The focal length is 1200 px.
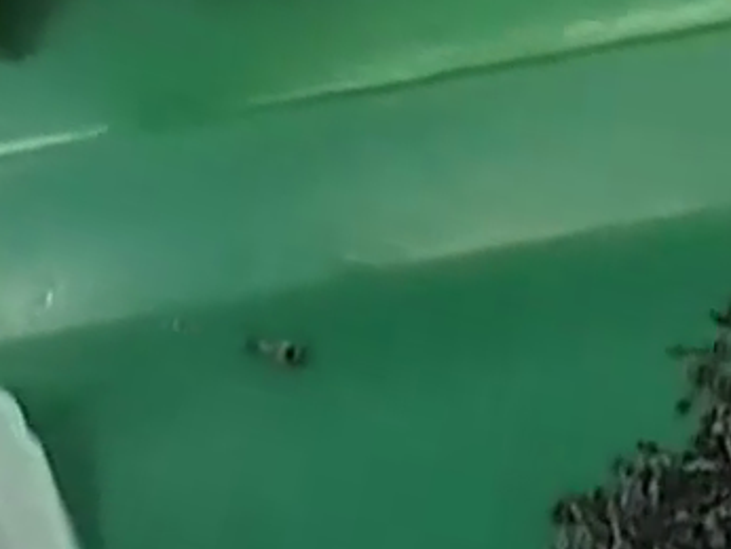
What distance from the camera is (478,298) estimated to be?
1.336 feet

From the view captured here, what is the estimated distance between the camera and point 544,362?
16.42 inches

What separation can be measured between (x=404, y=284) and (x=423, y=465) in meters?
0.062

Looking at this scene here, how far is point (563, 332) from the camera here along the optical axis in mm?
418

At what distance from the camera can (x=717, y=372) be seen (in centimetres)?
32.0

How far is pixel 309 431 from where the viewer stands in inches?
15.10

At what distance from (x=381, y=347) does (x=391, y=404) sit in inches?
0.77

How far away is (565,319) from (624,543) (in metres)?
0.120

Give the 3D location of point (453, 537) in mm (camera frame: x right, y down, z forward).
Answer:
(30, 88, 406)

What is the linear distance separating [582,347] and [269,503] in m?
0.122

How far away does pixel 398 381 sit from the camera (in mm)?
399

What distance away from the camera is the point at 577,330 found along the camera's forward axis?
0.419 meters

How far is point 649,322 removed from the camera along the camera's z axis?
42.2 centimetres

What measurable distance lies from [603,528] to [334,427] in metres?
0.106

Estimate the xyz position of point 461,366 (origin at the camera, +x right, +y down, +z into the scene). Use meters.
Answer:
(0.033, 0.031, 0.408)

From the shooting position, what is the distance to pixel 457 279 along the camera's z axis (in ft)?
1.322

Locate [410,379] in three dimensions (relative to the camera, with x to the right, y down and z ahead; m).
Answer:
(0.015, 0.035, 0.401)

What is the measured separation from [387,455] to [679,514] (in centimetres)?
11.7
